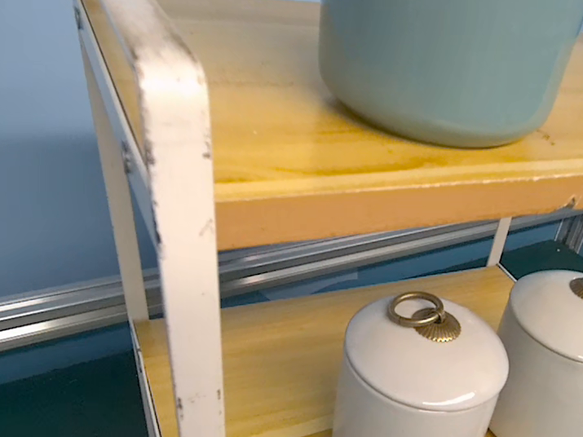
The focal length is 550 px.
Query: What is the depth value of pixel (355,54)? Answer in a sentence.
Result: The depth is 0.150 m.
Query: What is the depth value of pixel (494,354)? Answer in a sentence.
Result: The depth is 0.218 m.
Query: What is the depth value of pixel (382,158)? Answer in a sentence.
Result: The depth is 0.142 m.
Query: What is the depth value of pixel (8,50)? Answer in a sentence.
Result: The depth is 0.444 m.
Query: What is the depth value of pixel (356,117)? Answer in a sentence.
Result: The depth is 0.165 m.
